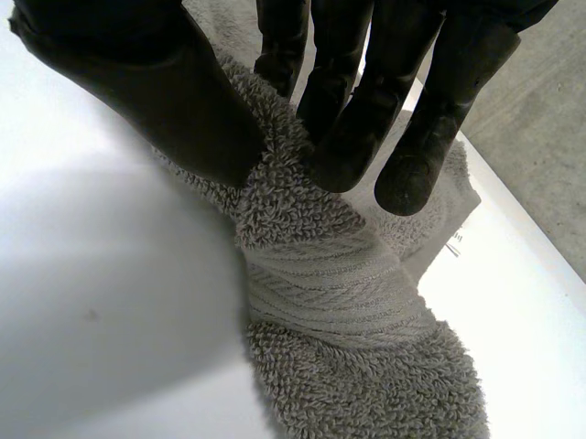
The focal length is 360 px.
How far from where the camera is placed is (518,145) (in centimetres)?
59.9

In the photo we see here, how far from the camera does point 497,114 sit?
619 mm

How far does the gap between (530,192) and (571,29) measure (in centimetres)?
25.1

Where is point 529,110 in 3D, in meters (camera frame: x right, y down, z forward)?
(0.393, -0.174, 0.585)

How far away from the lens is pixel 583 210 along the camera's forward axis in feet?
1.778

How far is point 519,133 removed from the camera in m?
0.597

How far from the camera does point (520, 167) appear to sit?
0.598 m

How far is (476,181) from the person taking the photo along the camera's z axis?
0.548m

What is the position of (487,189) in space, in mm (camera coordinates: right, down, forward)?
(307, -41, 557)

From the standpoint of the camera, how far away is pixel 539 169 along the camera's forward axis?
0.579 meters

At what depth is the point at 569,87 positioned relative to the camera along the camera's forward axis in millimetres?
548

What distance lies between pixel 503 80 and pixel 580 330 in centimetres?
40.9

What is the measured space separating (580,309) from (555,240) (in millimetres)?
120

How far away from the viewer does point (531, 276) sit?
46.3 cm

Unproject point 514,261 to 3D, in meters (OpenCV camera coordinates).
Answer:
(0.289, 0.058, 0.460)

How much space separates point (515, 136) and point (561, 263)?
0.217 m

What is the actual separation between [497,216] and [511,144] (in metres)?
0.172

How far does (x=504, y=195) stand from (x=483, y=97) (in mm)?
183
